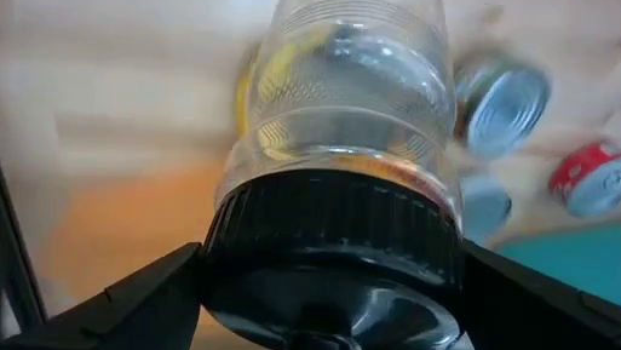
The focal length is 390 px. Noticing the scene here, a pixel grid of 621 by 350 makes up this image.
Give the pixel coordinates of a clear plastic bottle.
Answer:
(348, 101)

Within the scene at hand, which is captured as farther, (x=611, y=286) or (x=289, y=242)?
(x=611, y=286)

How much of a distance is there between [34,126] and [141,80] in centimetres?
9.1

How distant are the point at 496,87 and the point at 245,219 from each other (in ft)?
0.932

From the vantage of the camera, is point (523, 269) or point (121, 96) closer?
point (523, 269)

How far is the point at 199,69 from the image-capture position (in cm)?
28.8

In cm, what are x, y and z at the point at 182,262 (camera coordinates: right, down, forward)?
(-3.0, 2.0, 8.8)

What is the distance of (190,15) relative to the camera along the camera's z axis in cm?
26.3

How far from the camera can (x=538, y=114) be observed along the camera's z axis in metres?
0.343

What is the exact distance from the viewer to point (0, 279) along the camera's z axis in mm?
300

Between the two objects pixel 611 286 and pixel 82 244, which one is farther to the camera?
pixel 611 286

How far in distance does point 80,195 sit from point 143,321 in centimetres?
31.7

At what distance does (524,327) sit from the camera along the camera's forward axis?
7.7cm

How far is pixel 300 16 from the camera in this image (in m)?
0.131

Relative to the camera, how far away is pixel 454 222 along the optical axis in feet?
0.309

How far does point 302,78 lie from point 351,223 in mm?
51

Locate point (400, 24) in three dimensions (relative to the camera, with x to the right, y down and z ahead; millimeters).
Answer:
(27, -46, 122)

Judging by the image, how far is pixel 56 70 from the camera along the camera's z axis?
26.6cm
